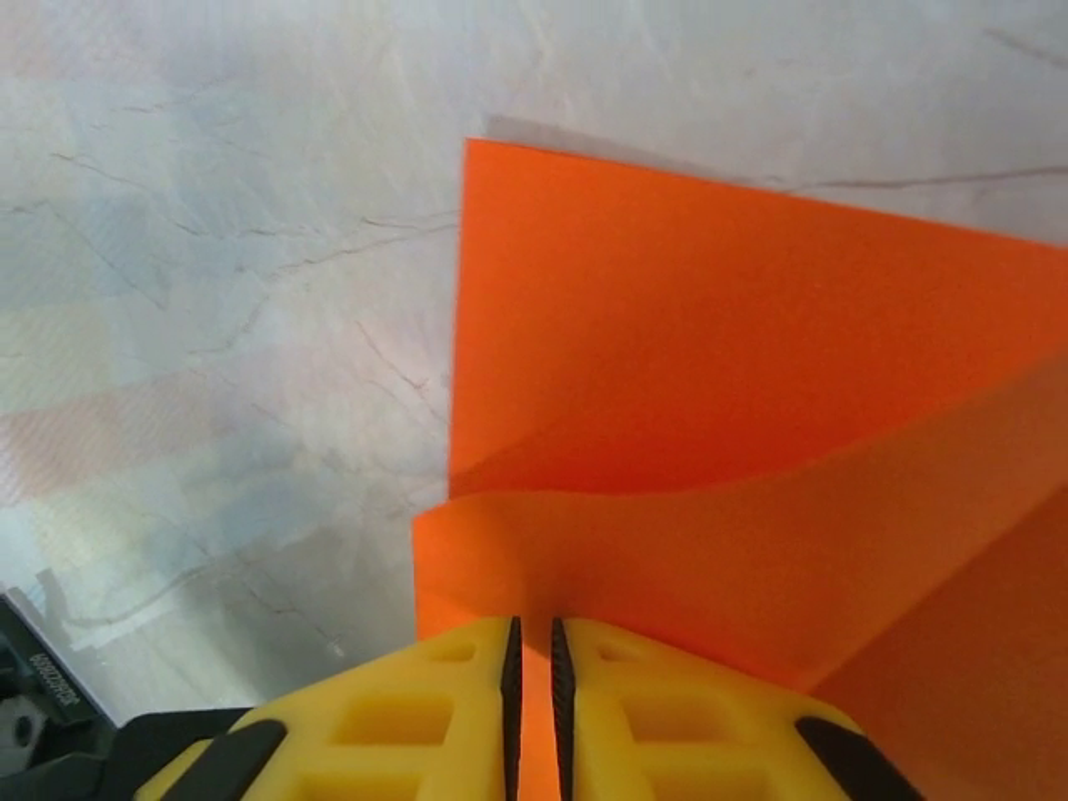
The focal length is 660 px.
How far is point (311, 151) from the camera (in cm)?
10.4
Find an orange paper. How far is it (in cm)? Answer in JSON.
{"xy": [825, 387], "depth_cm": 6.5}
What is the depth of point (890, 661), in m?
0.069
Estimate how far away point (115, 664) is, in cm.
27.2
